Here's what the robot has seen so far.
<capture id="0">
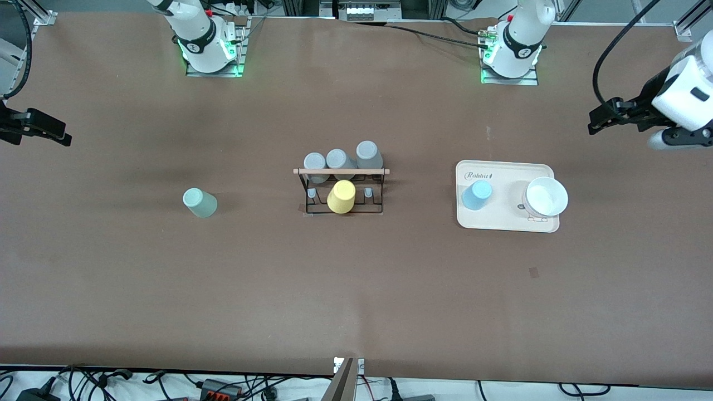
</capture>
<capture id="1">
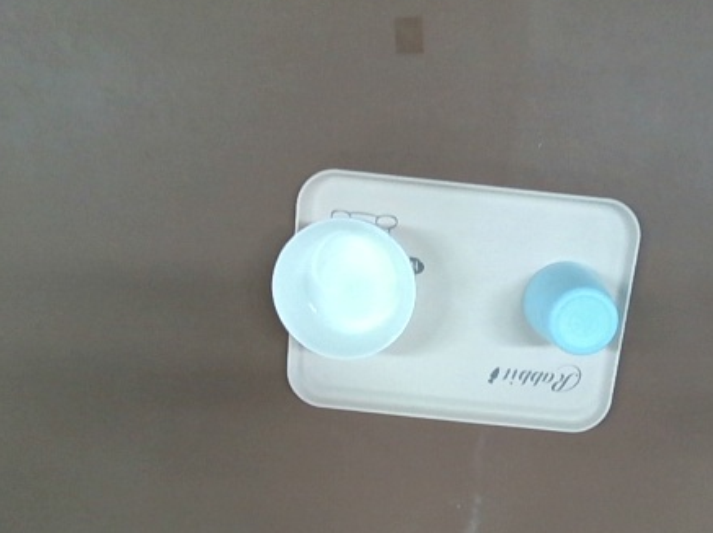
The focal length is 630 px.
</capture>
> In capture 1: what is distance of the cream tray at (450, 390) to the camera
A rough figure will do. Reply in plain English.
Estimated at 0.60 metres.
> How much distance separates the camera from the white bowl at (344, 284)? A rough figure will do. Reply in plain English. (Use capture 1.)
Its depth is about 0.56 metres.
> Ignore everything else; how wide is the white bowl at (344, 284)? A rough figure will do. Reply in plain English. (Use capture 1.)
It measures about 0.12 metres.
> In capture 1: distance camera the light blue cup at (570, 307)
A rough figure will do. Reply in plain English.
It's roughly 0.49 metres from the lens.
